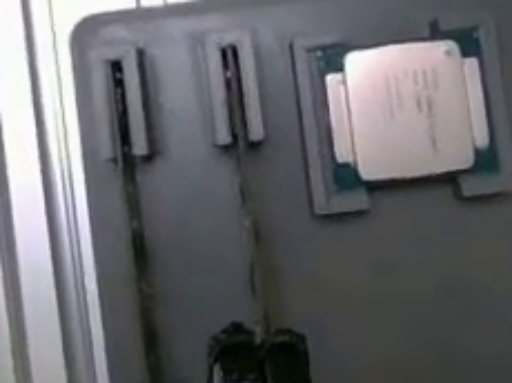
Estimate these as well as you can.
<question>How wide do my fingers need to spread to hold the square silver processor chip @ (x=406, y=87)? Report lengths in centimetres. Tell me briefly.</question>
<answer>The real width of the square silver processor chip @ (x=406, y=87) is roughly 3.8 centimetres.</answer>
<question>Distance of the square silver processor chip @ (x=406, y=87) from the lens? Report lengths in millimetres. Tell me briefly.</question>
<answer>The z-distance from the camera to the square silver processor chip @ (x=406, y=87) is 274 millimetres.</answer>
